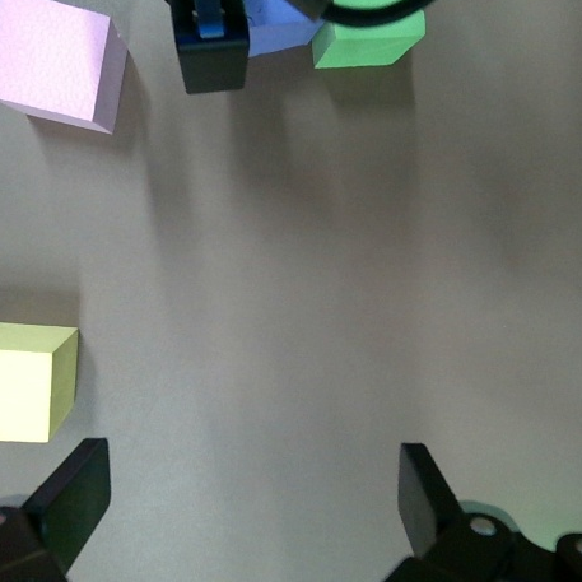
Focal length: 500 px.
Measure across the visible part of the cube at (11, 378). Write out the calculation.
Physical span: about 8.1 cm
Endpoints: (10, 441), (13, 324)
Apparent span = sqrt((13 - 10)^2 + (441 - 324)^2) = 117 px
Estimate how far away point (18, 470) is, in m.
0.38
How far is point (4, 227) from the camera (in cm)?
34.7
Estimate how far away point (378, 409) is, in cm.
41.6
